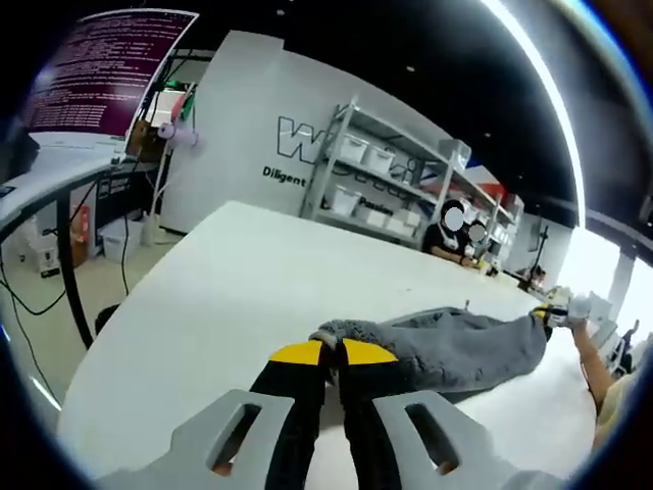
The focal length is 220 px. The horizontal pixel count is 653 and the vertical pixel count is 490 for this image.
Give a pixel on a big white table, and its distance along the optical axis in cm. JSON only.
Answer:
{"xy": [235, 286], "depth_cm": 26.2}

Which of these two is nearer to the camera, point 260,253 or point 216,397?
point 216,397

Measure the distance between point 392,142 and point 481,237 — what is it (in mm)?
1701

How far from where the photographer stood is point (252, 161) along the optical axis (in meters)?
2.257

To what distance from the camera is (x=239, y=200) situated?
92.53 inches

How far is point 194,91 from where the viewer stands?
4.602 ft

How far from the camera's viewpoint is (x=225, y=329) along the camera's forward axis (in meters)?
0.182

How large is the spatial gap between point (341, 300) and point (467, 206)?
3331 mm

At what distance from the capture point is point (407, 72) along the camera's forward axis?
190.0cm

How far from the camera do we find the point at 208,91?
1.678 metres

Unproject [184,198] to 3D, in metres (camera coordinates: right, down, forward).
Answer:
(-1.676, -0.536, 2.030)

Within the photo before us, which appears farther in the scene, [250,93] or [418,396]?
[250,93]

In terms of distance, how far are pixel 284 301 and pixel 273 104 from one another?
101.26 inches

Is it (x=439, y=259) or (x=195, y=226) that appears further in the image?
(x=195, y=226)

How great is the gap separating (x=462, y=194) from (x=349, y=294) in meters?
4.023

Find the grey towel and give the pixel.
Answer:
[459, 349]

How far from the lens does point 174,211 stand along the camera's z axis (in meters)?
2.030

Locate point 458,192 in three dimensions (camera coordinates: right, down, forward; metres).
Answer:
(2.321, -0.958, 3.347)

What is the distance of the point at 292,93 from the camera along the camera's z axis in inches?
82.96
